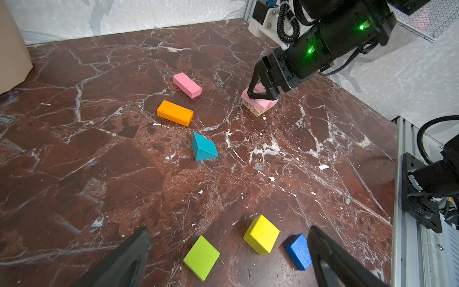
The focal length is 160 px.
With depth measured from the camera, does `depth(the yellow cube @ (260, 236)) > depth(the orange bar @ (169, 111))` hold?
no
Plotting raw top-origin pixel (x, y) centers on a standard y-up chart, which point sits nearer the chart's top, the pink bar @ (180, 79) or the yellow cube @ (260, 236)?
the yellow cube
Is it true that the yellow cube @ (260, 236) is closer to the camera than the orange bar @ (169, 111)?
yes
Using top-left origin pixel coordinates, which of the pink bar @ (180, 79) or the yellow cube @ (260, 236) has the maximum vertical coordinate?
the yellow cube
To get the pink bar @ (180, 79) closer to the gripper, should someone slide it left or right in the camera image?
right
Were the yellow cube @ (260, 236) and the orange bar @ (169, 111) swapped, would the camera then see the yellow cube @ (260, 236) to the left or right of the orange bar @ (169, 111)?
left
